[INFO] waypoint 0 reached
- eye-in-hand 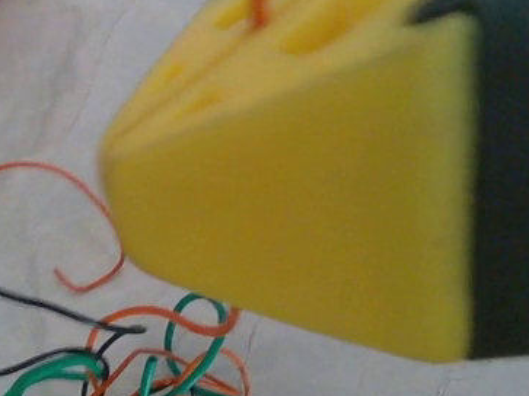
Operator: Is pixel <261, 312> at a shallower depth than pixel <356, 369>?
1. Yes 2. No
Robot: 1. Yes
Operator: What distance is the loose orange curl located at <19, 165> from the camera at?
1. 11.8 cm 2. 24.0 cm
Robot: 2. 24.0 cm
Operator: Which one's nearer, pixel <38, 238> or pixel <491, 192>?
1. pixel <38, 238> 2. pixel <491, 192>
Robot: 2. pixel <491, 192>
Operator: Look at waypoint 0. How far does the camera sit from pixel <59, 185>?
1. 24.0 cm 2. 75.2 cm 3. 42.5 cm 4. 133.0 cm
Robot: 1. 24.0 cm
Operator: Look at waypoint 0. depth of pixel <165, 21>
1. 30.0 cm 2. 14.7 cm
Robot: 1. 30.0 cm
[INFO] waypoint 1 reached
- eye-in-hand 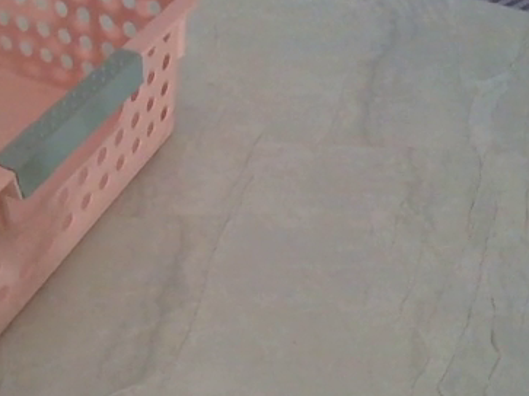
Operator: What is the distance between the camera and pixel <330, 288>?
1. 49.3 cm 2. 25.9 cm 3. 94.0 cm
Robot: 2. 25.9 cm
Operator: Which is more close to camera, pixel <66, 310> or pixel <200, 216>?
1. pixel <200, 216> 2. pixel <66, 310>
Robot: 2. pixel <66, 310>
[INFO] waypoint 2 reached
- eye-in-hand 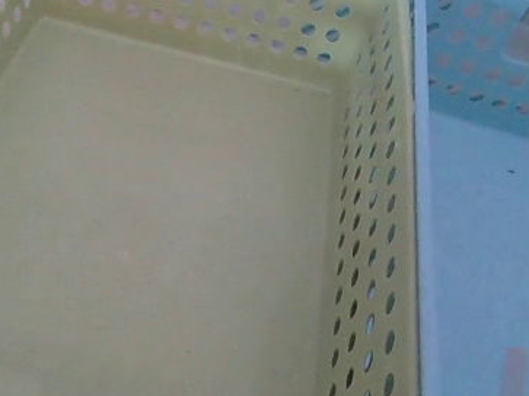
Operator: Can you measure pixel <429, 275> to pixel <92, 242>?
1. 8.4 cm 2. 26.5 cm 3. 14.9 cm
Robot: 3. 14.9 cm
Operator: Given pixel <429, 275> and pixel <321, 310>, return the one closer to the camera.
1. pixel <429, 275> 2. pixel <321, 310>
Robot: 1. pixel <429, 275>
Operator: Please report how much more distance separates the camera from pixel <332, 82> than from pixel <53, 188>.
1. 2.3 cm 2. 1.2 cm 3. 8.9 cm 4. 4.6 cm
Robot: 3. 8.9 cm
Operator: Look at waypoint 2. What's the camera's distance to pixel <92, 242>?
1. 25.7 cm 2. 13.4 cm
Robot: 1. 25.7 cm
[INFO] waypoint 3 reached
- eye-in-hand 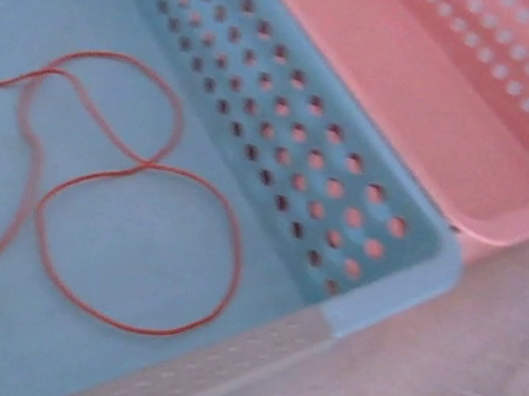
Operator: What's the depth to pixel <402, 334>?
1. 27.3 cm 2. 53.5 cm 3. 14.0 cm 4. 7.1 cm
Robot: 1. 27.3 cm
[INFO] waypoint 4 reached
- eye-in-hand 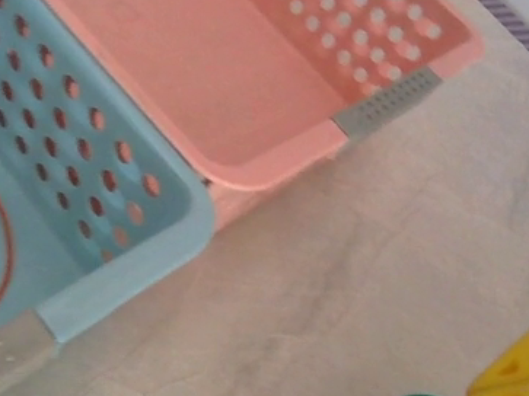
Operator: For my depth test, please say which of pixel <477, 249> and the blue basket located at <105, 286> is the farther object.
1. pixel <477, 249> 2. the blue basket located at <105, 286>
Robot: 1. pixel <477, 249>
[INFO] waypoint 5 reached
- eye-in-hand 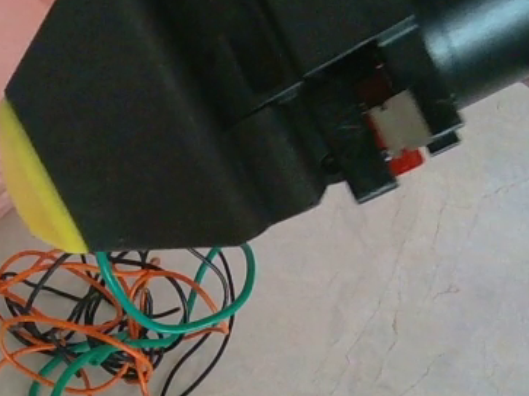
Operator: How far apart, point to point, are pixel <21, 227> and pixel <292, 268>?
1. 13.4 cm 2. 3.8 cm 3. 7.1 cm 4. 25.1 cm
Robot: 1. 13.4 cm
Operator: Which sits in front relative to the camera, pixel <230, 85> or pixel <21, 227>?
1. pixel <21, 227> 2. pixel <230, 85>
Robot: 2. pixel <230, 85>
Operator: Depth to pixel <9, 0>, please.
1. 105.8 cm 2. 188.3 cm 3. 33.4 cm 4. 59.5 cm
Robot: 3. 33.4 cm
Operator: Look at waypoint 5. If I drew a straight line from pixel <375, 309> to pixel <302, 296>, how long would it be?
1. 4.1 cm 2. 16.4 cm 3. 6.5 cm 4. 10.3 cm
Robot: 1. 4.1 cm
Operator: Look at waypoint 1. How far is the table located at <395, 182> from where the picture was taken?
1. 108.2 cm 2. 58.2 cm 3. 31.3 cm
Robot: 3. 31.3 cm
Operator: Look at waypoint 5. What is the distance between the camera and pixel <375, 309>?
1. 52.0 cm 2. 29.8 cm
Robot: 2. 29.8 cm
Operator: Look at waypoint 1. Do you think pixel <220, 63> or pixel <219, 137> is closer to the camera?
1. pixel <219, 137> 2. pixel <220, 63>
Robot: 1. pixel <219, 137>
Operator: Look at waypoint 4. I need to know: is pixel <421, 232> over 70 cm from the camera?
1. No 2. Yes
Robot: 1. No
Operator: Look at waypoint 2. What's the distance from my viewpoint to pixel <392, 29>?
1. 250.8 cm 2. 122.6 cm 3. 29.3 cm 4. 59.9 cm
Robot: 3. 29.3 cm
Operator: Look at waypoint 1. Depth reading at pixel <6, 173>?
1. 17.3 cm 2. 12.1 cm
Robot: 1. 17.3 cm
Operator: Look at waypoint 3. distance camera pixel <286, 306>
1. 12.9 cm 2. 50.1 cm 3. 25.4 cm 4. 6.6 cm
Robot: 3. 25.4 cm
